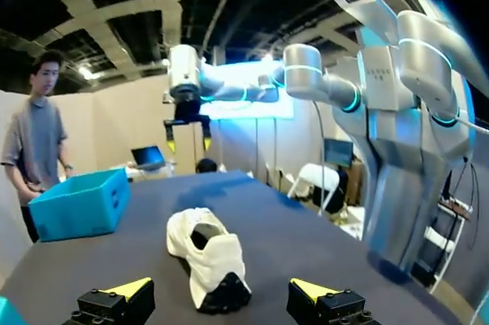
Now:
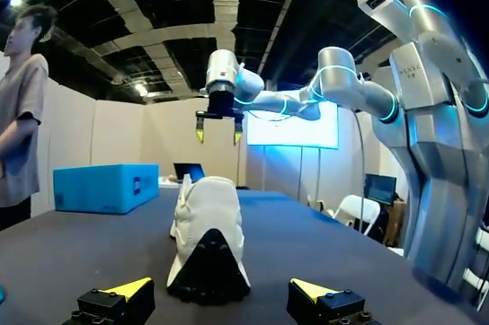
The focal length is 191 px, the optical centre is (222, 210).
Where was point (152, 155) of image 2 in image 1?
[106, 144]
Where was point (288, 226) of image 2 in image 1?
[261, 219]
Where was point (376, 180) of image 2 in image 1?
[333, 144]
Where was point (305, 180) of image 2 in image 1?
[262, 149]
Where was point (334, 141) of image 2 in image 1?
[290, 112]
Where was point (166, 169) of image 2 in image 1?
[124, 155]
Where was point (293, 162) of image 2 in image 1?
[249, 133]
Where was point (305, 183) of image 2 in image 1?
[262, 151]
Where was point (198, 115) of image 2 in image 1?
[166, 125]
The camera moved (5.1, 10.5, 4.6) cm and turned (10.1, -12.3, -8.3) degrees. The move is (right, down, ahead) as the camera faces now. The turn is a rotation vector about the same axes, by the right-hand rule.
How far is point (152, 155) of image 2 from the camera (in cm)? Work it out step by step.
Match in image 1: (106, 144)
Lens distortion: too large to triangulate
Depth by eye ≈ 260.1 cm
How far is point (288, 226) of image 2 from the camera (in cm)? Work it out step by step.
Match in image 1: (261, 219)
Lens distortion: small
Without the rotation = (261, 219) rotated by (-10.1, 12.3, 8.3) degrees = (304, 265)
Disparity in y = 265 - 226 = 39 px
Pixels from centre = 265 - 210 = 55 px
Depth = (focal length * move down - pixels from centre * move ahead) / disparity = (191 * 10.5 - 55 * 4.6) / 39 = (2005.5 - 253) / 39 = 1752.5 / 39 = 44.9 cm
